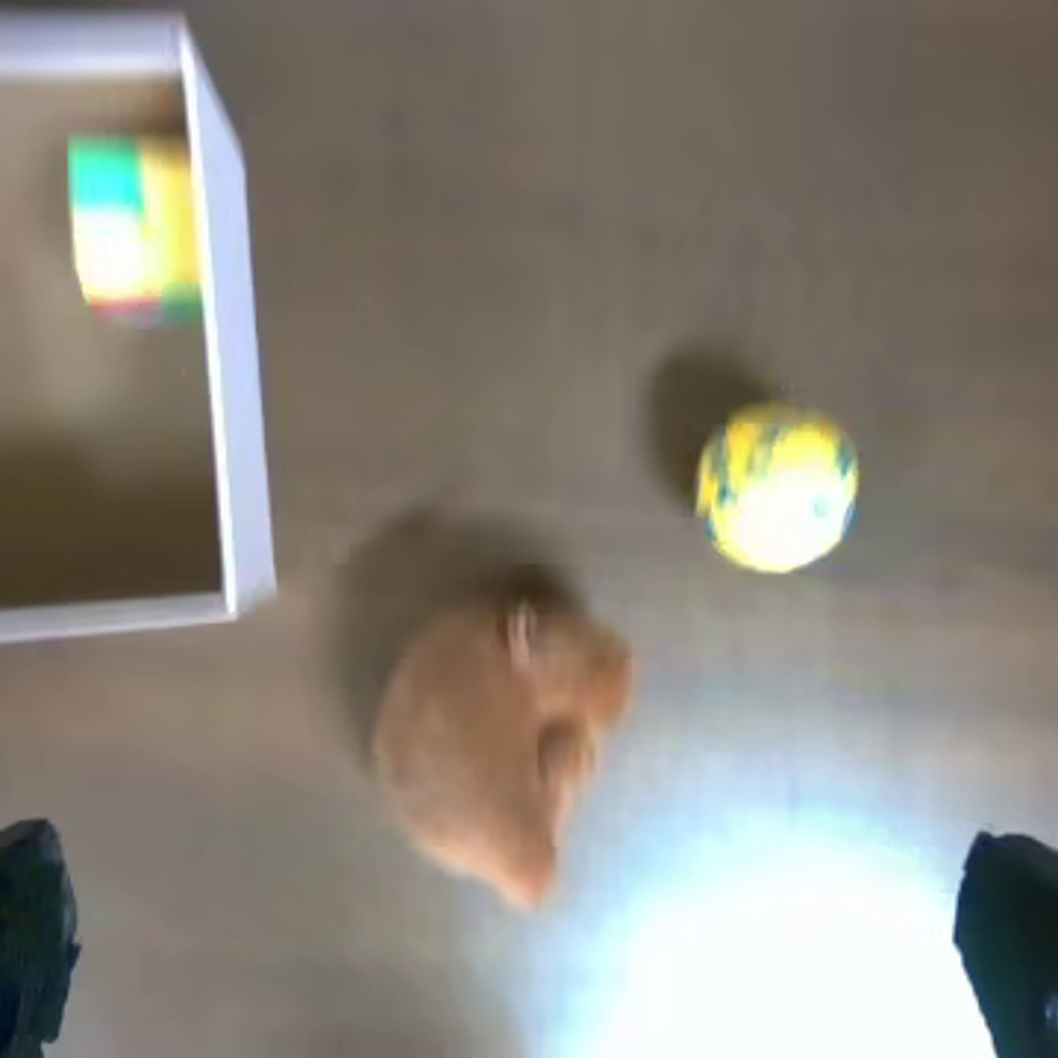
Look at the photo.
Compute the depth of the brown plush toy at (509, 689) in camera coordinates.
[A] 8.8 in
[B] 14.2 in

B

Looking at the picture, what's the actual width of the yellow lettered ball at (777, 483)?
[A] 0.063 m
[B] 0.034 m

A

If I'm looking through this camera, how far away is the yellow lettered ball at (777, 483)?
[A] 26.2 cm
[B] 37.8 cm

B

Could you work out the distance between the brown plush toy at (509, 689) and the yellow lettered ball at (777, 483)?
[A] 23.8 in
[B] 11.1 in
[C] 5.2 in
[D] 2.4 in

C

